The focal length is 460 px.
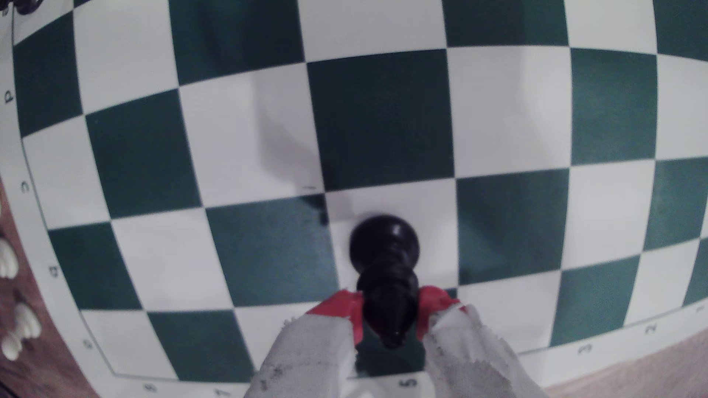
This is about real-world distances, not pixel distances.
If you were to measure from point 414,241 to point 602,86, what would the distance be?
0.076 meters

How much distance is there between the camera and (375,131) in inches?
4.83

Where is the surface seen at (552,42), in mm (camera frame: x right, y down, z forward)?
(52, -48, 112)

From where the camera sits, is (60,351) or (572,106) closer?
(572,106)

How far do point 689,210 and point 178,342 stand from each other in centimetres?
20.8

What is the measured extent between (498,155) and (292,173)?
5.9 cm

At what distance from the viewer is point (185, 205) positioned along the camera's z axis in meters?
0.130

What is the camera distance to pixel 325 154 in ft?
0.410

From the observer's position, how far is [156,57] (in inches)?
4.33

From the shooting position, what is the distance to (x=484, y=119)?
12.2 cm

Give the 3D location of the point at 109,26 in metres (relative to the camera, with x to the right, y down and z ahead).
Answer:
(-0.079, -0.055, 0.104)

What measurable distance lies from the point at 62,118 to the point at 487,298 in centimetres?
15.9

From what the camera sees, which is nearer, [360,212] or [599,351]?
[360,212]

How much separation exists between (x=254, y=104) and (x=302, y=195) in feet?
0.098

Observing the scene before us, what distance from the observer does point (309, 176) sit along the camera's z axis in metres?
0.128

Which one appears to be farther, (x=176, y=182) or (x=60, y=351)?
(x=60, y=351)

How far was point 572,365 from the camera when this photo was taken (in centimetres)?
16.7

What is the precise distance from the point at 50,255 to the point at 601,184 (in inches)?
8.11

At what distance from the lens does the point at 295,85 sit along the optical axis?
116mm

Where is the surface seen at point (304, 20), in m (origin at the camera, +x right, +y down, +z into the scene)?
(-0.018, -0.049, 0.109)

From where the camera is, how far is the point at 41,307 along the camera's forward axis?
148mm
